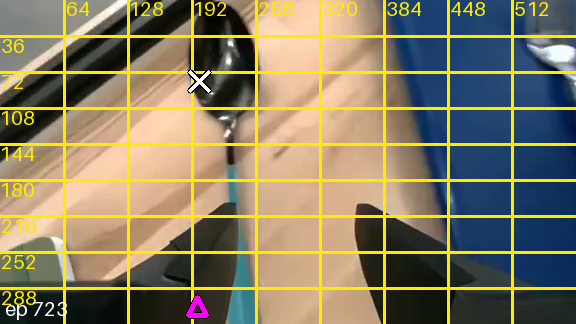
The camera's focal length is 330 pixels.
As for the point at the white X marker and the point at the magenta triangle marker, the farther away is the point at the white X marker.
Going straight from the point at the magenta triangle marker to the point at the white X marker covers 15.3 cm.
